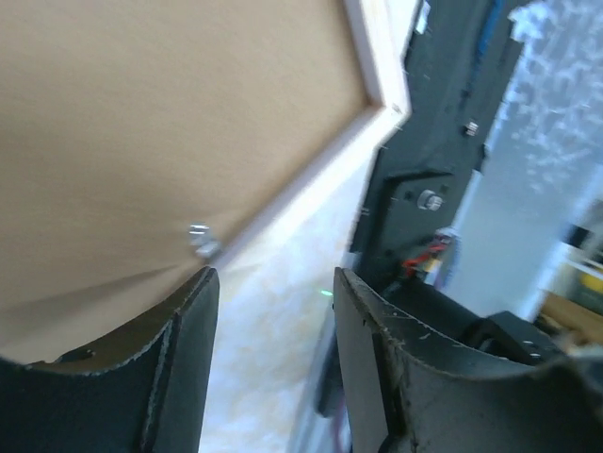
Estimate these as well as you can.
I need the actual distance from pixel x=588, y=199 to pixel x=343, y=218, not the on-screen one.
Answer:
The distance is about 0.517 m.
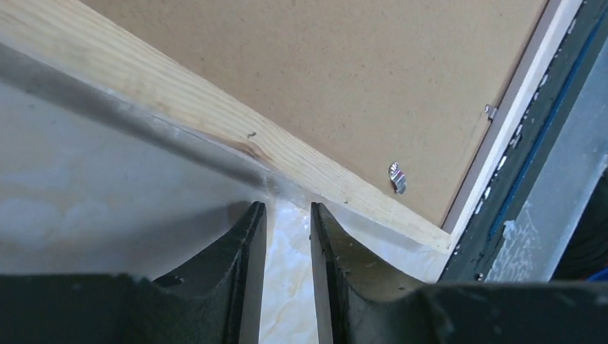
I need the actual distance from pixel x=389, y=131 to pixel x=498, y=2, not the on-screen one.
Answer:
The distance is about 0.124 m.
